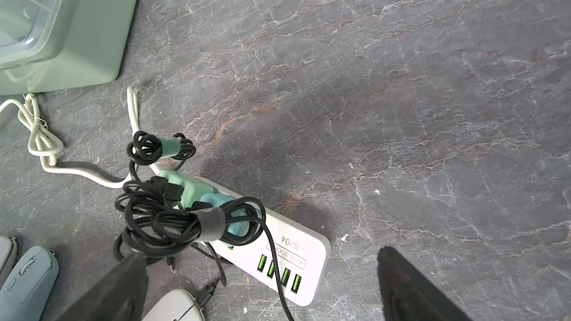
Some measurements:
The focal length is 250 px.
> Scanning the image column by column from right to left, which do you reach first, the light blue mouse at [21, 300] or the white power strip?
The white power strip
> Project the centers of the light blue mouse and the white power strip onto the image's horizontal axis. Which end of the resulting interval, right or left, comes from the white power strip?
Right
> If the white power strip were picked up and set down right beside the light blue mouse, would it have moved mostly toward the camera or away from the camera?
Away from the camera
